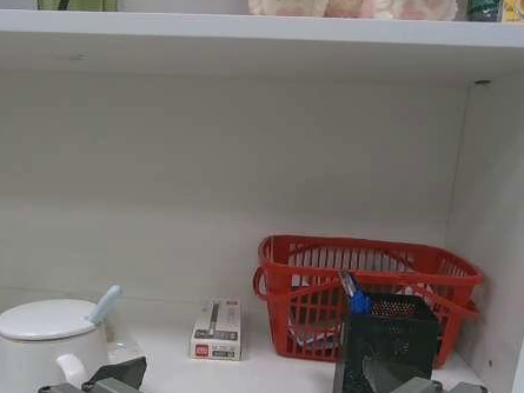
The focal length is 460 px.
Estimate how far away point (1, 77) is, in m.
0.65
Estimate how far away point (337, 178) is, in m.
0.64
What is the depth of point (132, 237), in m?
0.69
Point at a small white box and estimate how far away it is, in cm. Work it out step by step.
Position in the image: (217, 330)
Endpoints: (192, 330), (241, 330)
Apparent size = 241 − 192 = 49 px
Real size ≈ 5.9 cm
Depth = focal length × real size / apparent size = 460 × 5.9 / 49 = 55.4 cm
